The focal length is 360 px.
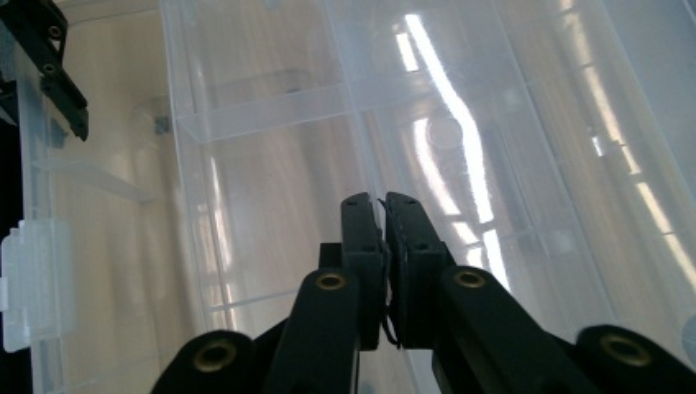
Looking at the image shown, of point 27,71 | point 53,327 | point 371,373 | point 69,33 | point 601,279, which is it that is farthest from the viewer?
point 69,33

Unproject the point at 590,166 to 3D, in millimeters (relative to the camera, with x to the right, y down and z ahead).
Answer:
(217, -27, 316)

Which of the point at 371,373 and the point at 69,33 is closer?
the point at 371,373

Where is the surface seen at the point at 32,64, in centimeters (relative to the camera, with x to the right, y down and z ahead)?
(-18.9, -7.9, 21.2)

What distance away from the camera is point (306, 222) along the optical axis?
295 millimetres

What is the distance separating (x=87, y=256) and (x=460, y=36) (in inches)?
14.79

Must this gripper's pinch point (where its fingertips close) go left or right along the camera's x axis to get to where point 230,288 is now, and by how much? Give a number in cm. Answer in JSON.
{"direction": "left", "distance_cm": 10.1}

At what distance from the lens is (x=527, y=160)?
1.026ft

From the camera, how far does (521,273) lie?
291 mm

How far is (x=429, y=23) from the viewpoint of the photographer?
13.37 inches

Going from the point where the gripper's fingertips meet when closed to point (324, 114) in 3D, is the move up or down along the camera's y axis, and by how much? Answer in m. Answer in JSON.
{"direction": "up", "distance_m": 0.080}

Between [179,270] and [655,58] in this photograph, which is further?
[655,58]

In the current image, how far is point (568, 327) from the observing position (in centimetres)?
28.4

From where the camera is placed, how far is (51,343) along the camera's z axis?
18.1cm

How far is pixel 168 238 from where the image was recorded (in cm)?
28.8

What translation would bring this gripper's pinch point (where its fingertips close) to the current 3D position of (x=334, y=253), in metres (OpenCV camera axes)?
(-0.012, 0.007, -0.024)

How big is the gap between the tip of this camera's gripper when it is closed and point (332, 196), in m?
0.189

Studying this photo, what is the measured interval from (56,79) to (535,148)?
35.6cm

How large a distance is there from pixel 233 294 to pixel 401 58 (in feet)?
0.824

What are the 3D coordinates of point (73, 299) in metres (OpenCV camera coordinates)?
(-0.155, 0.058, 0.200)

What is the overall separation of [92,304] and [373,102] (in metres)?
0.280

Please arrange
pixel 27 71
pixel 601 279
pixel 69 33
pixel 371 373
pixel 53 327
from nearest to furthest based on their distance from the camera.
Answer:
1. pixel 53 327
2. pixel 27 71
3. pixel 371 373
4. pixel 601 279
5. pixel 69 33

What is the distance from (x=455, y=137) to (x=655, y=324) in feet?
0.725

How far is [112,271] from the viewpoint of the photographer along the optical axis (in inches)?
11.05

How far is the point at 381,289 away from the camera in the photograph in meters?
0.079

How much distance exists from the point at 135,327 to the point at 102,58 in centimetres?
24.1
